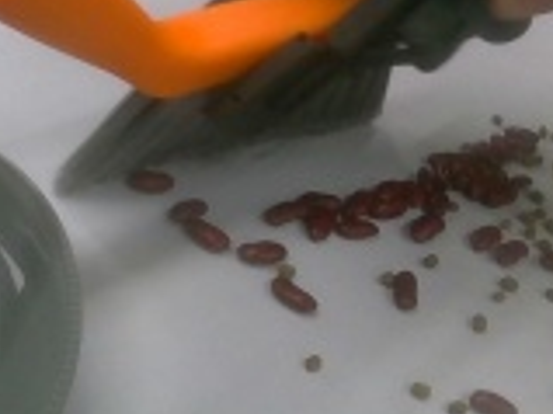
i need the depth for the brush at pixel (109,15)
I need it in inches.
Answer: 7.0 inches
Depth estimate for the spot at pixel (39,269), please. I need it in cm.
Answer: 19.9 centimetres
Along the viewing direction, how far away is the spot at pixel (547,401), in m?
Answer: 0.236 metres
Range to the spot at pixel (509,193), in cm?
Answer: 31.4 centimetres
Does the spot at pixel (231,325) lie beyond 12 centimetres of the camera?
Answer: Yes
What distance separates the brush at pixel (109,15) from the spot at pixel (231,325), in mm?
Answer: 99 millimetres
